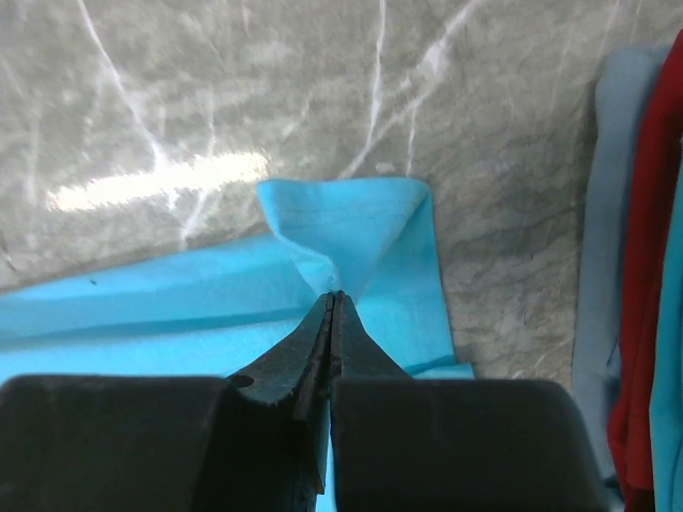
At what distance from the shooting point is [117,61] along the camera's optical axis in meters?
0.196

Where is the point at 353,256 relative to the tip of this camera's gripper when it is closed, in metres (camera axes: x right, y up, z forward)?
(0.007, 0.017, 0.059)

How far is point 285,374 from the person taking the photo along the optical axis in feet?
0.261

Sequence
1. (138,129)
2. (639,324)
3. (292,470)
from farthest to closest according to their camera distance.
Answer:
1. (138,129)
2. (639,324)
3. (292,470)

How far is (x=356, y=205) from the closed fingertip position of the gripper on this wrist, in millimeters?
74

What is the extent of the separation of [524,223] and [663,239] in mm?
63

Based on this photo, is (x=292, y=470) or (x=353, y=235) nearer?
(x=292, y=470)

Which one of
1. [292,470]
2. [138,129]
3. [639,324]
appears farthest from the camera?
[138,129]

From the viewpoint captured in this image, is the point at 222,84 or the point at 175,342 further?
the point at 175,342

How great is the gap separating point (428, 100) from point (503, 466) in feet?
0.642

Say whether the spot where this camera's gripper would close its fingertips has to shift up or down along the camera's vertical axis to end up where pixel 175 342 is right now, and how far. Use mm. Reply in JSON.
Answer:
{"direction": "down", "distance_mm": 29}

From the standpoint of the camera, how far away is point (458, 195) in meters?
0.211

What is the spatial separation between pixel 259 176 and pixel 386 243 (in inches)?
2.80

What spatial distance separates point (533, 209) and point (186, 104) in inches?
7.06

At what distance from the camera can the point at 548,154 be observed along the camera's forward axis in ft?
0.682

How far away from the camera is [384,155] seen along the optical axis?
20.7 centimetres

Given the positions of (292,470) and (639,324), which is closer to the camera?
(292,470)

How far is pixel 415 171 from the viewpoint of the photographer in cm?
20.8

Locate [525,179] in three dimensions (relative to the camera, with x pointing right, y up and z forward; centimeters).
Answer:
(8.8, 3.7, 21.0)

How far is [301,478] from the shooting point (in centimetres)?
6.8

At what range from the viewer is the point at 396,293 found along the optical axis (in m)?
0.218

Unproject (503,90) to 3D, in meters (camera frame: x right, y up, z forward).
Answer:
(0.074, 0.079, 0.202)

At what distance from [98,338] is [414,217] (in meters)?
0.177

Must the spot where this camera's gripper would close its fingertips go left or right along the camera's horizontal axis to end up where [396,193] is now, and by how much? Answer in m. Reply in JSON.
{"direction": "right", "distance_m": 0.028}

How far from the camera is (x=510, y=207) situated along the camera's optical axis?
21.3 centimetres

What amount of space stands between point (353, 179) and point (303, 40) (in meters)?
0.069

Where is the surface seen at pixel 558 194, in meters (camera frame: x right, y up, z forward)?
(0.106, 0.030, 0.212)
